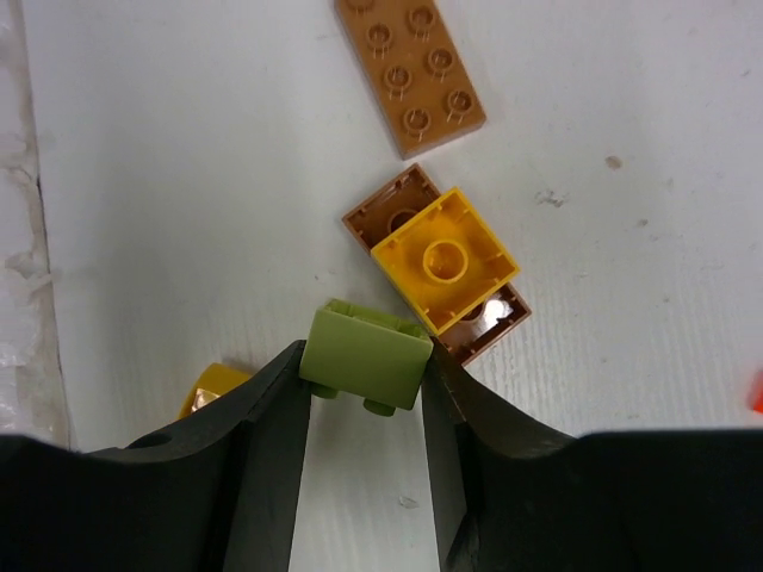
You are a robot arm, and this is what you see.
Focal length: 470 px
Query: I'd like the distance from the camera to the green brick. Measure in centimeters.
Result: The z-distance from the camera to the green brick is 12.2 cm.
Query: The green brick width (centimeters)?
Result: From the image, the width of the green brick is estimated at 3.1 cm.
